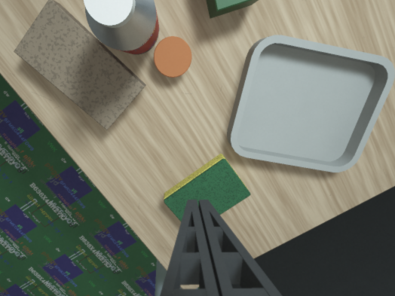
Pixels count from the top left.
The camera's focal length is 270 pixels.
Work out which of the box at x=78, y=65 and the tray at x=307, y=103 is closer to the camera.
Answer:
The box
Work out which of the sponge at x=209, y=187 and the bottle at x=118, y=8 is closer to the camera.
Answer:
The bottle
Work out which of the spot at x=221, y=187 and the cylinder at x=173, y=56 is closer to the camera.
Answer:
The cylinder at x=173, y=56
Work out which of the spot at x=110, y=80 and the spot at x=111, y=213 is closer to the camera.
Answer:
The spot at x=110, y=80
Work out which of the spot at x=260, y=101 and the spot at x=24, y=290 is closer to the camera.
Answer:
The spot at x=260, y=101
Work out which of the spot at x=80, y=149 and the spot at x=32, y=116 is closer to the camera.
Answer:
The spot at x=80, y=149
